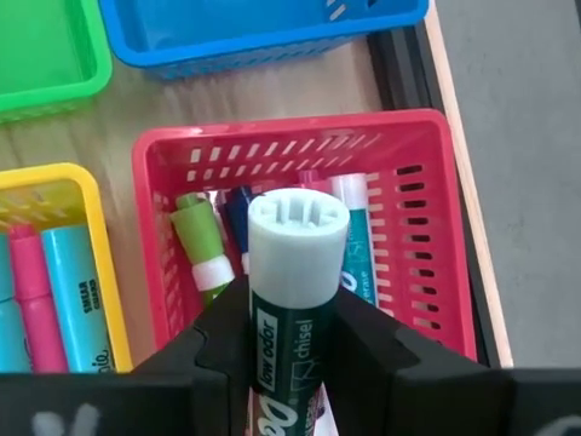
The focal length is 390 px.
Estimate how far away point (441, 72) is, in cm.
19.8
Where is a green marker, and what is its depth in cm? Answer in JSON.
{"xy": [197, 230], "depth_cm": 16.2}
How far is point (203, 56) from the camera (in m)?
0.125
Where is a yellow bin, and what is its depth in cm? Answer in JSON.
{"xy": [44, 195], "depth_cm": 12.4}
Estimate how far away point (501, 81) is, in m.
1.219
